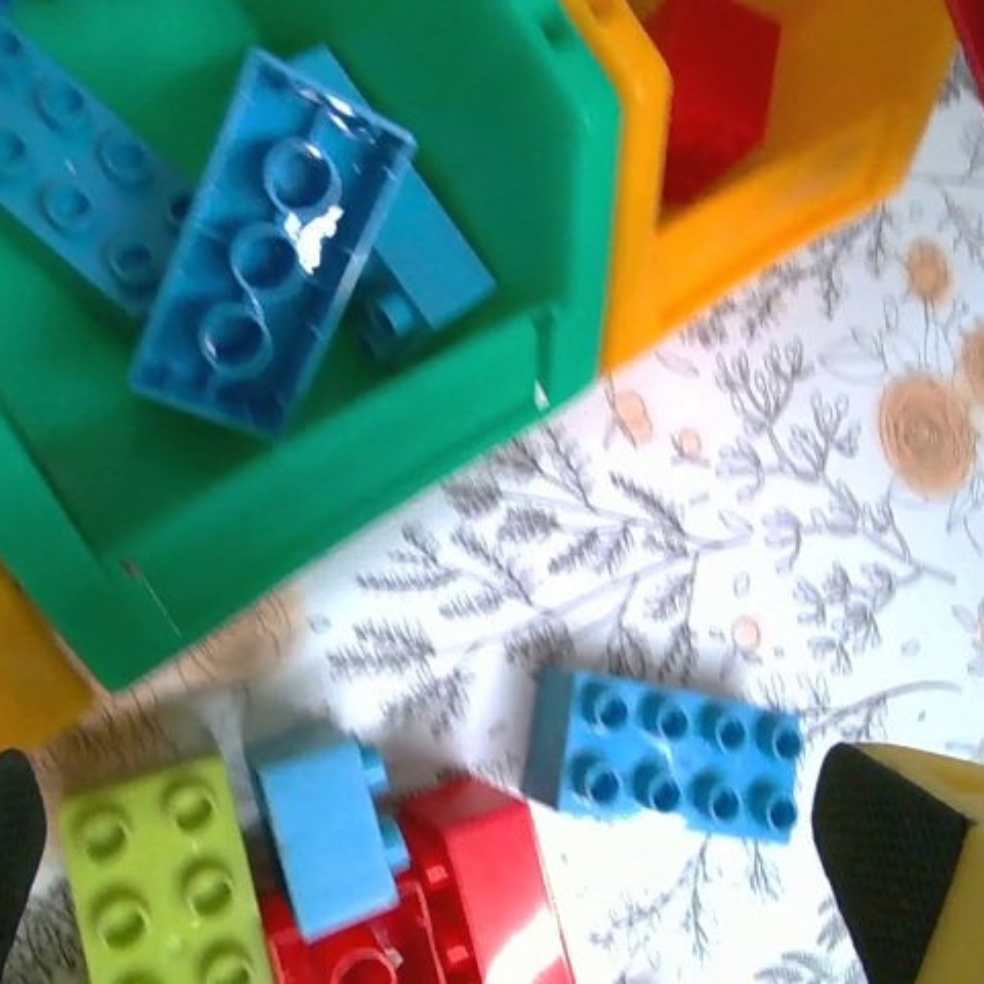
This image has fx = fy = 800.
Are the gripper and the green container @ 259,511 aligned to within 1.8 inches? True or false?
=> true
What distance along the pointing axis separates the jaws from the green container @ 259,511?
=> 5.7 centimetres forward.
